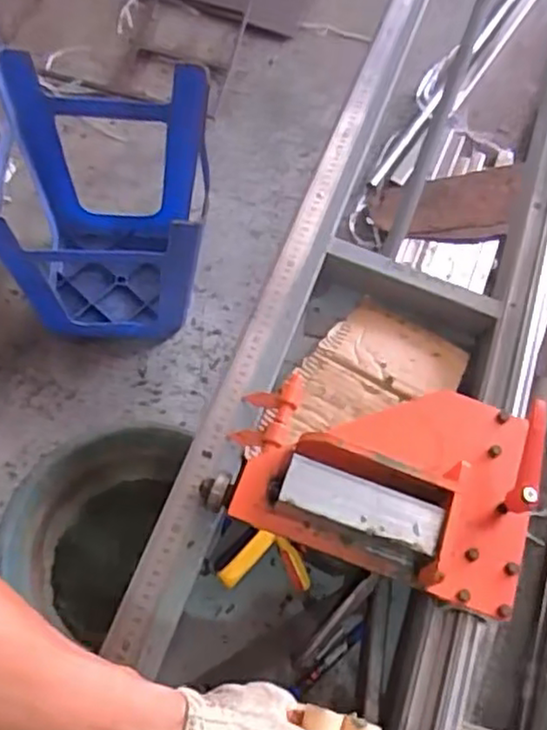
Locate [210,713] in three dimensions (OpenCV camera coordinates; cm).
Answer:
(-3.9, 22.0, 44.5)

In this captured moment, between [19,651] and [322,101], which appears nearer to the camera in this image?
[19,651]

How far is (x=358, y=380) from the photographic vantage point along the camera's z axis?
27.91 inches

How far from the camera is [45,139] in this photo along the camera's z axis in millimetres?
1271

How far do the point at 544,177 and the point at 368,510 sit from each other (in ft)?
1.675

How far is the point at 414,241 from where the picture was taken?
1.537m

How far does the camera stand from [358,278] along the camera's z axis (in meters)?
0.782

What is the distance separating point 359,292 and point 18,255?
568mm

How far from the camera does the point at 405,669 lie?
60.1 centimetres

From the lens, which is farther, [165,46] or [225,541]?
[165,46]

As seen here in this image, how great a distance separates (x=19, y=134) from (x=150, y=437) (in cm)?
58.9

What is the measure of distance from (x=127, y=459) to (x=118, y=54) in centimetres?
103.9

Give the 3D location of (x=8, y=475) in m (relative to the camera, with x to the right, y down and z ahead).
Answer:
(-0.463, 0.193, 1.246)

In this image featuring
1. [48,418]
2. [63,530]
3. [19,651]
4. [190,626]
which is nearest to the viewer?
[19,651]

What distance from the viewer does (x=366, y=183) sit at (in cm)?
160.0

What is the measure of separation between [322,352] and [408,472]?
7.91 inches

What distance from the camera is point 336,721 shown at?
1.605 feet

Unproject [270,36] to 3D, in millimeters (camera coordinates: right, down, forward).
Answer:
(-6, -831, 1742)

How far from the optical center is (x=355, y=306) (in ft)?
2.580

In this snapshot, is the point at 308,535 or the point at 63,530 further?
the point at 63,530

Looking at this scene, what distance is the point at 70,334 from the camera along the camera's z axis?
1.362 metres

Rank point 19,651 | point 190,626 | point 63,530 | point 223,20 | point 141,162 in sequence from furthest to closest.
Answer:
1. point 223,20
2. point 141,162
3. point 63,530
4. point 190,626
5. point 19,651

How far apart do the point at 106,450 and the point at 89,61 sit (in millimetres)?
976
